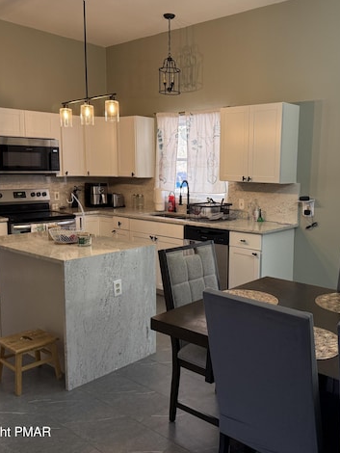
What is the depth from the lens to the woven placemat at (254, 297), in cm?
243.8
